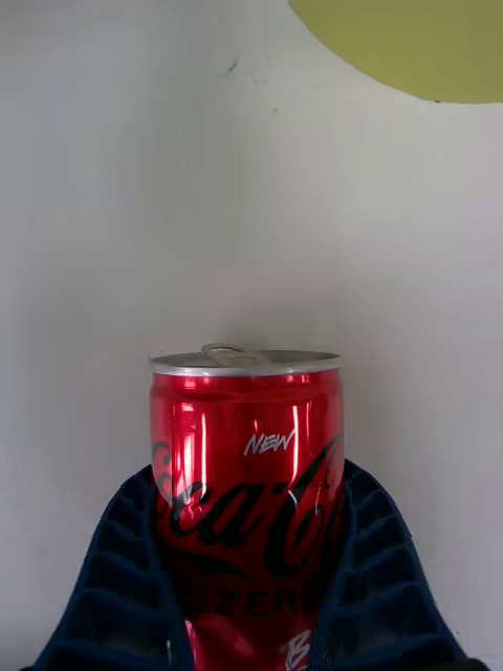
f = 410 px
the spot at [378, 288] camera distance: 0.144 m
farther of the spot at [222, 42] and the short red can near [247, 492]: the spot at [222, 42]
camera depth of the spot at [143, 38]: 0.142 m
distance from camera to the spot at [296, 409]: 0.112 m
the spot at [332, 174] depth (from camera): 0.143 m
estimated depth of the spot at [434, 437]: 0.145 m
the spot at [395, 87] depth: 0.143 m
